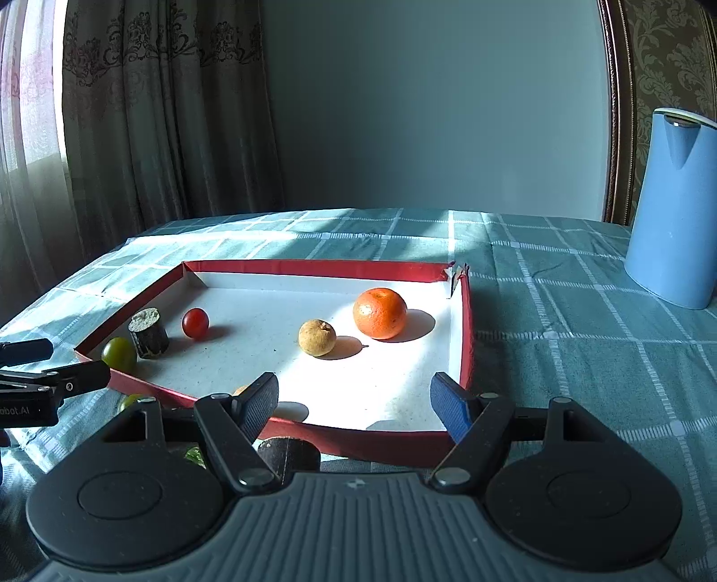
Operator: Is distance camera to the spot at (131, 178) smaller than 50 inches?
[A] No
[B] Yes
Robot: [B]
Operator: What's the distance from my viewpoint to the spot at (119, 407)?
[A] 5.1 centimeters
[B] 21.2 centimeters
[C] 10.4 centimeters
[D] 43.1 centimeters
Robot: [B]
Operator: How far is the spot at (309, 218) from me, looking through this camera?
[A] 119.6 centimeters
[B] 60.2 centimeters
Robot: [B]
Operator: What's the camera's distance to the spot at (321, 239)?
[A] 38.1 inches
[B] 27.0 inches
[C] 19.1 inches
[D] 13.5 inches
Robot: [C]
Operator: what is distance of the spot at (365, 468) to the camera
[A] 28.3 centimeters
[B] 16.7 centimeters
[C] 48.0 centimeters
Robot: [B]
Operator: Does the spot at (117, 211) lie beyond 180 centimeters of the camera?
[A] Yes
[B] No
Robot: [B]
